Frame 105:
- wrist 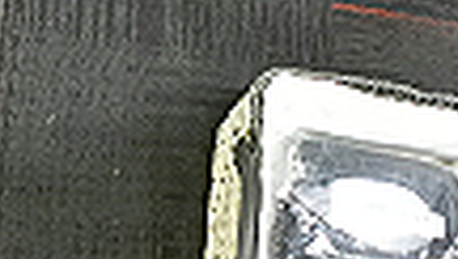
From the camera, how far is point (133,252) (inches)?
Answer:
16.9
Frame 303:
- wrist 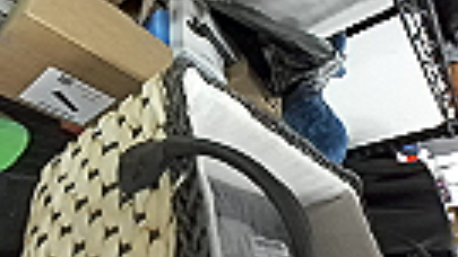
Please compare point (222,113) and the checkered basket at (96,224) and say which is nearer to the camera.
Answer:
checkered basket at (96,224)
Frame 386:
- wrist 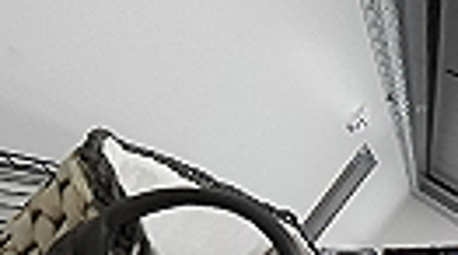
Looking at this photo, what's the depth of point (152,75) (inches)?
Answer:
26.6
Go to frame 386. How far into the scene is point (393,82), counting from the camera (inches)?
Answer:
55.8
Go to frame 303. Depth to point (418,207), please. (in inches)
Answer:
50.8
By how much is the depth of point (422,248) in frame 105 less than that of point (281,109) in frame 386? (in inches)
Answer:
24.4
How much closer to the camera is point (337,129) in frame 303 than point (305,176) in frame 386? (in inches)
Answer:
31.7
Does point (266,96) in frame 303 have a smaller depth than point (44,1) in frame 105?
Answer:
No.
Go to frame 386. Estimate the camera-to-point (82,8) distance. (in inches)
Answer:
20.6
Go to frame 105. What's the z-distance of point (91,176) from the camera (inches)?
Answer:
17.5
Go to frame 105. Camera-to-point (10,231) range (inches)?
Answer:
16.2
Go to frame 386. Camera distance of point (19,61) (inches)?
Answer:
19.6
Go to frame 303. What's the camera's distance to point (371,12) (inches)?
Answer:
32.3
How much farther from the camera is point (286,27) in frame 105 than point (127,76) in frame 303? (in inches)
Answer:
8.0
